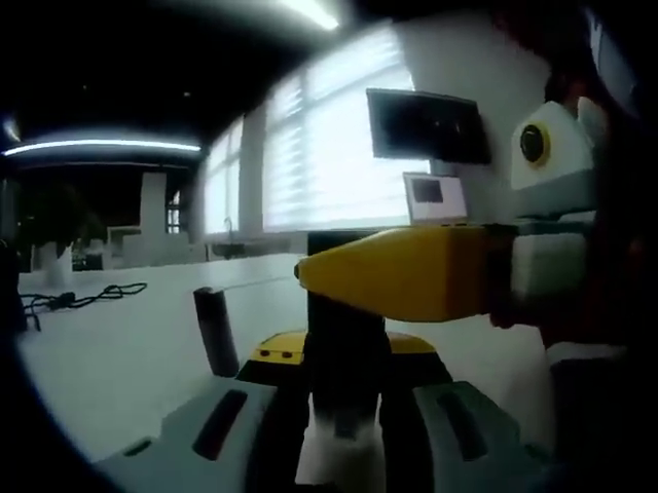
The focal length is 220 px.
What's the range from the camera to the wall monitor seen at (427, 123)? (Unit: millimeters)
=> about 870 mm
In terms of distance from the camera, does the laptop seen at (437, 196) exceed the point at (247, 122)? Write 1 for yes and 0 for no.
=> 0
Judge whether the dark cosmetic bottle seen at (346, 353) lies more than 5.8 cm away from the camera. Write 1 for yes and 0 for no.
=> 1
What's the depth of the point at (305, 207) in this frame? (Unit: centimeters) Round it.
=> about 181 cm
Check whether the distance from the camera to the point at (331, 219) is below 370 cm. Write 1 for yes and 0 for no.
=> 1
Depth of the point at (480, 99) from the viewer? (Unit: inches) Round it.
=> about 34 in
